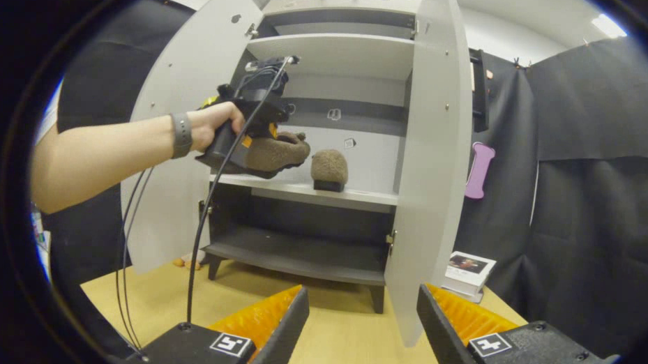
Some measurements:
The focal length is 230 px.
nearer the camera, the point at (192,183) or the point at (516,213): the point at (192,183)
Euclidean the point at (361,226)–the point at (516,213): 81.8 centimetres
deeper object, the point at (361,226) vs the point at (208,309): the point at (361,226)
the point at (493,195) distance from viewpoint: 83.5 centimetres
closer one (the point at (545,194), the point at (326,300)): the point at (326,300)
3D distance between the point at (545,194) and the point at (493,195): 29.7 centimetres
